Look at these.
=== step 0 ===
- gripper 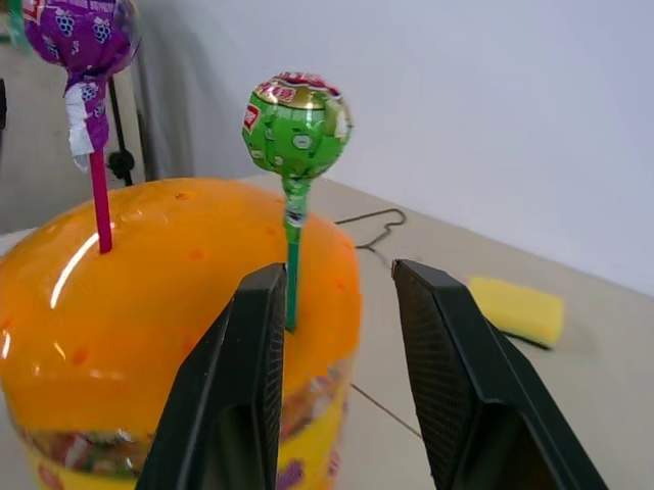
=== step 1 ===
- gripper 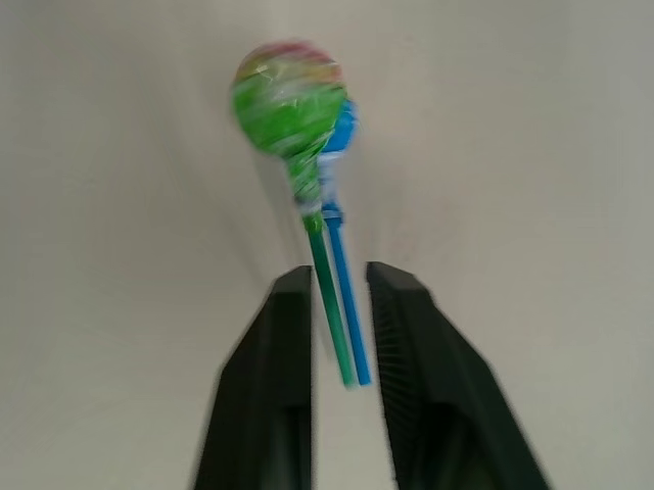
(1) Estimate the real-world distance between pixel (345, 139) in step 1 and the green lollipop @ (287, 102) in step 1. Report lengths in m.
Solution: Around 0.02 m
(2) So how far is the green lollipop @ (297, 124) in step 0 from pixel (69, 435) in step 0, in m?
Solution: Around 0.12 m
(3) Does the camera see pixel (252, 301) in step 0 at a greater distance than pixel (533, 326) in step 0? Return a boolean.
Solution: False
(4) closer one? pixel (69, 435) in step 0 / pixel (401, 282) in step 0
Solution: Pixel (401, 282) in step 0
